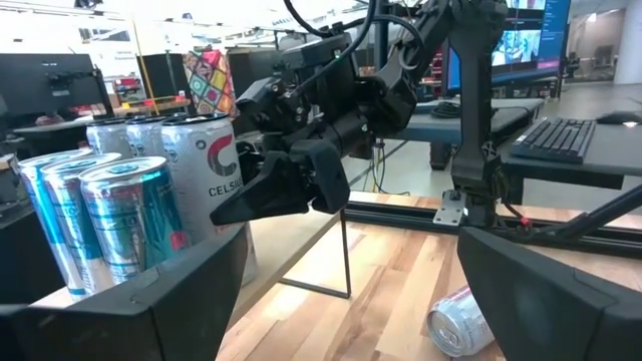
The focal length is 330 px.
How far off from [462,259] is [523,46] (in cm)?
126.1

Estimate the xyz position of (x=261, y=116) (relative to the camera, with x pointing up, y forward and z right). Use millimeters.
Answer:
(63, 304, -59)

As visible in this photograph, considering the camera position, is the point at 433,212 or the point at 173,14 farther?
the point at 173,14

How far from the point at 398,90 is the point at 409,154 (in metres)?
3.915

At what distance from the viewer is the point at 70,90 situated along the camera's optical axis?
2.472m

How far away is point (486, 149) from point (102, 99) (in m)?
3.022

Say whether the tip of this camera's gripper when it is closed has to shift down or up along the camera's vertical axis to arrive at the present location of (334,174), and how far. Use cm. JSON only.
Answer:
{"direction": "up", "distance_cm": 2.6}

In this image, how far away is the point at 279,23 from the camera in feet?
17.866

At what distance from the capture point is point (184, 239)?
232 millimetres

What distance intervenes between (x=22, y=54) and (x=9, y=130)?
0.541m

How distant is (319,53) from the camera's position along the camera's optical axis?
12.68 inches

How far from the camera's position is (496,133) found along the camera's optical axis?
93.6cm

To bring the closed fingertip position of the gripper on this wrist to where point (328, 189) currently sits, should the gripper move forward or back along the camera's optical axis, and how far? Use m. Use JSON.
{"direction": "forward", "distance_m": 0.157}

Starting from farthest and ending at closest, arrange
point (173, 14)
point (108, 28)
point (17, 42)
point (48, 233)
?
point (173, 14) > point (108, 28) > point (17, 42) > point (48, 233)

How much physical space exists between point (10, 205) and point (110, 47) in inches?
128.20

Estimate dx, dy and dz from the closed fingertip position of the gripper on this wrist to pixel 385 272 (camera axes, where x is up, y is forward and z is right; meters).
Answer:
(-0.130, 0.438, 0.094)

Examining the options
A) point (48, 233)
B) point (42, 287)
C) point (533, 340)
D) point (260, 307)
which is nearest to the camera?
point (533, 340)

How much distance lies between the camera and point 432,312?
0.380 m

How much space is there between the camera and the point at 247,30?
17.250 feet

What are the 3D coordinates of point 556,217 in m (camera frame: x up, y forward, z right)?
(-0.068, 0.653, 0.471)

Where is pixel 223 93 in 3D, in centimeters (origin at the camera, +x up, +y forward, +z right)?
(158.9, 573.0, -177.9)

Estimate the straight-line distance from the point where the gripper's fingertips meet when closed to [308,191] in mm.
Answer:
176

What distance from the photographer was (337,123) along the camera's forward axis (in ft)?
1.163

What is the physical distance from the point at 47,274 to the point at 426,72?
2.412 meters

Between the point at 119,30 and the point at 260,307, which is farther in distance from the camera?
the point at 119,30

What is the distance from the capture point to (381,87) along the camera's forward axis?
36.6cm

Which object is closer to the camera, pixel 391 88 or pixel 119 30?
pixel 391 88
